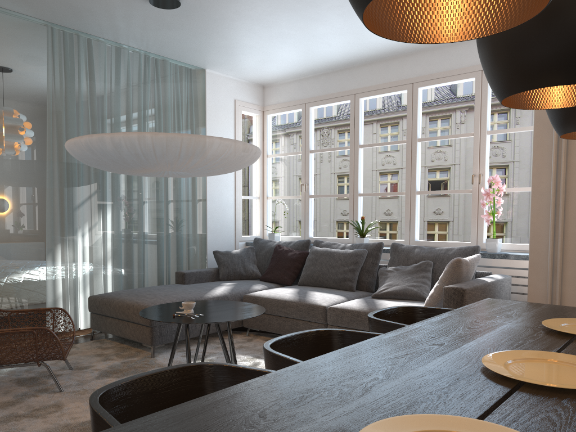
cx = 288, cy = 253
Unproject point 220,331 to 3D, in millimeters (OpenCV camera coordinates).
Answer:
(-443, 516, 3280)

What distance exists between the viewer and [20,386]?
3229 mm

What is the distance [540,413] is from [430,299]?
259 cm

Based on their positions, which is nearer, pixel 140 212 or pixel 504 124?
pixel 140 212

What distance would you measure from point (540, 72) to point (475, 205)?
3693 mm

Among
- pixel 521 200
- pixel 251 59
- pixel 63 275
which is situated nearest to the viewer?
pixel 63 275

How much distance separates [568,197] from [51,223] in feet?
13.5

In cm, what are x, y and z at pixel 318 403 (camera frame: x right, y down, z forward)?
(7, 34, 113)

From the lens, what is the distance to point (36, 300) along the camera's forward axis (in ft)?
14.2

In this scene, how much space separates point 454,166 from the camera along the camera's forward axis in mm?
58515

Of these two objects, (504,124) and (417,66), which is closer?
(417,66)

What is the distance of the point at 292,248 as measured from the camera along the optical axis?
5.33 metres

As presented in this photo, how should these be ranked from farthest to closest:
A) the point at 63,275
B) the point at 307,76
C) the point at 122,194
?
the point at 307,76
the point at 122,194
the point at 63,275

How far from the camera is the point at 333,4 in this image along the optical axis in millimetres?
3919

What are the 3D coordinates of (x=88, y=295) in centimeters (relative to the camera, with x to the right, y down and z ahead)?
(-188, 40, 468)

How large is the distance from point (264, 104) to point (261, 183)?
1007 mm

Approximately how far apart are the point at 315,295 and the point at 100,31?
3.07 meters

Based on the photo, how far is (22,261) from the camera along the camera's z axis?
4.22 metres

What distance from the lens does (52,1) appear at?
3.90m

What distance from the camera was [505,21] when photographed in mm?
850

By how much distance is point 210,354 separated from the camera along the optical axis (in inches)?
157

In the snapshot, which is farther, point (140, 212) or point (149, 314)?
point (140, 212)

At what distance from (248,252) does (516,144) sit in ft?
184
